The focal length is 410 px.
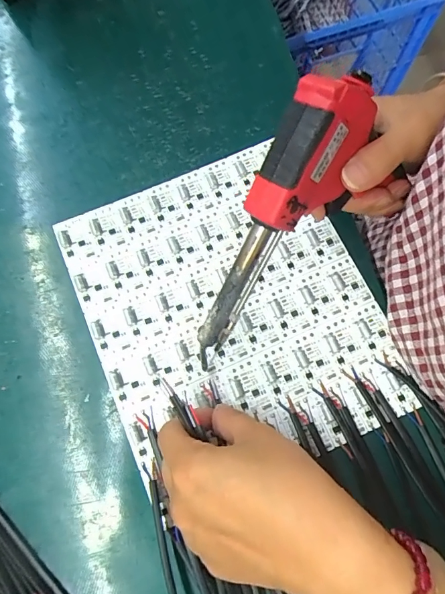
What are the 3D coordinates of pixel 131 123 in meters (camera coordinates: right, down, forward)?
(-0.080, -0.152, 0.360)

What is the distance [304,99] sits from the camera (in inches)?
8.56

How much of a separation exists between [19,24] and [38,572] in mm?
460

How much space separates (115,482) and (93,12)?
16.78 inches

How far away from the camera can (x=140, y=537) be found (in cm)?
26.8

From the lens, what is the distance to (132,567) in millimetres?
264

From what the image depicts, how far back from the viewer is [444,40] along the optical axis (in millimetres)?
1348

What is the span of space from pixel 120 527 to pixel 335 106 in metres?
0.284

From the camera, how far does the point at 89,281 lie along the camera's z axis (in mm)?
317

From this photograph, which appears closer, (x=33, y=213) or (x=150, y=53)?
(x=33, y=213)

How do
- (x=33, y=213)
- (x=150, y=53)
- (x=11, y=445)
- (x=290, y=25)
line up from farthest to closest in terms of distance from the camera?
1. (x=290, y=25)
2. (x=150, y=53)
3. (x=33, y=213)
4. (x=11, y=445)

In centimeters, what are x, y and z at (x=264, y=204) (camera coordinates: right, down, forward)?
(2.3, -5.2, 23.1)

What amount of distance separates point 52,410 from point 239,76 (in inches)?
12.78

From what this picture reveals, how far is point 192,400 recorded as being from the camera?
11.47 inches

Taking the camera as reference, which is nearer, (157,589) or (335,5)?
(157,589)

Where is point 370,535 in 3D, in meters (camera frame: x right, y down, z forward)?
(0.065, 0.104, 0.179)

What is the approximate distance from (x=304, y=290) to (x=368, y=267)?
9.3cm

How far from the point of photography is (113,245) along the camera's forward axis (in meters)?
0.327

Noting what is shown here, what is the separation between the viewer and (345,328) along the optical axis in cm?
30.4

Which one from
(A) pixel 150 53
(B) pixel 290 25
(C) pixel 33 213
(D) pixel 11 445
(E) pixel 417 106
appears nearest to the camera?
(E) pixel 417 106

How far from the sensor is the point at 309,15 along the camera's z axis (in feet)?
3.368

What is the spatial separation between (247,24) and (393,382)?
0.348m

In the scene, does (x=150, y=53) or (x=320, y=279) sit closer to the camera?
(x=320, y=279)
